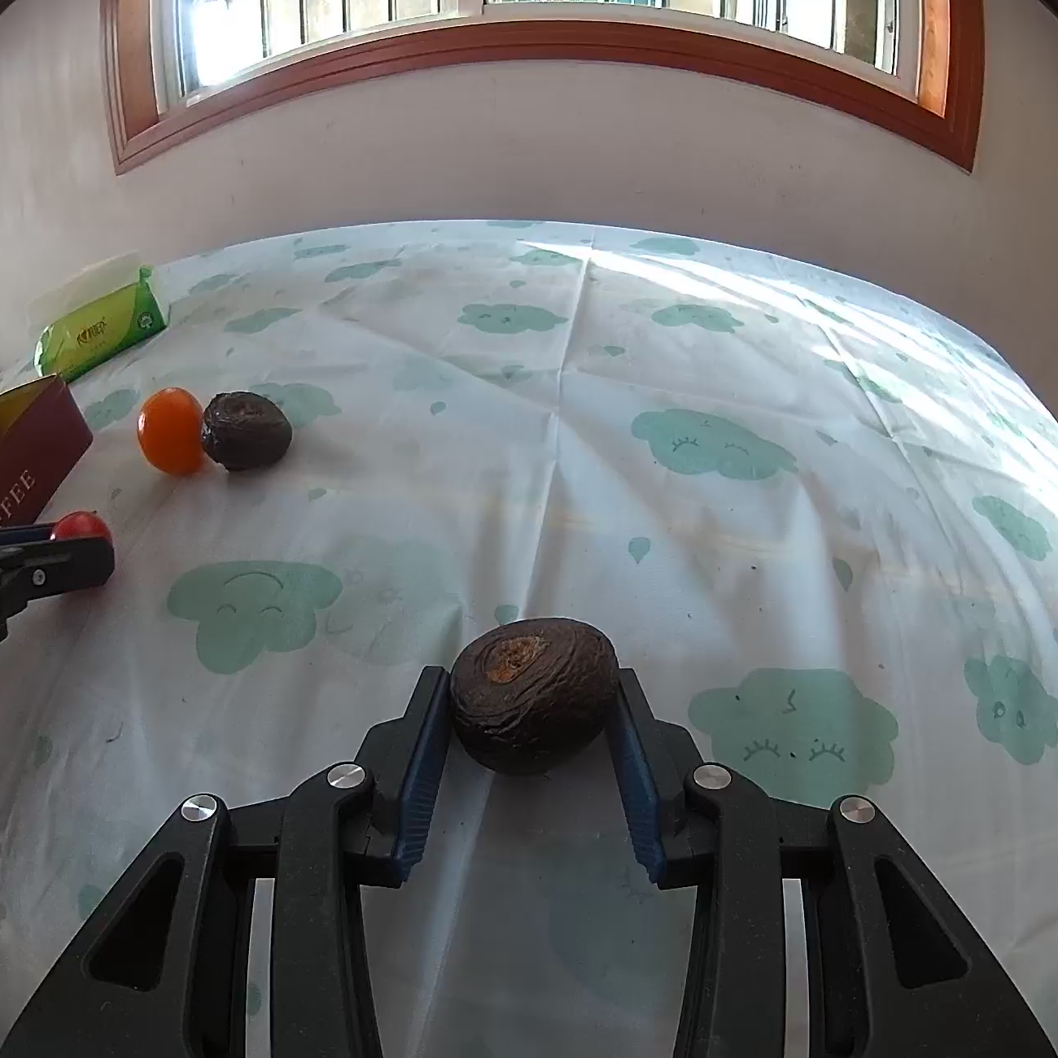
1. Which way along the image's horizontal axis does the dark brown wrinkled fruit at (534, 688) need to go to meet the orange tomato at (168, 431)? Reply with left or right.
Left.
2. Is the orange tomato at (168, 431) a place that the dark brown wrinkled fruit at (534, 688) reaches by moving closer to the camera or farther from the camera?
Farther.
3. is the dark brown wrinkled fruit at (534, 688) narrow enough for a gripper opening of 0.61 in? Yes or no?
No.
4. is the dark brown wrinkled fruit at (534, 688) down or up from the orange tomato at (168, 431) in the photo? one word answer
Down.
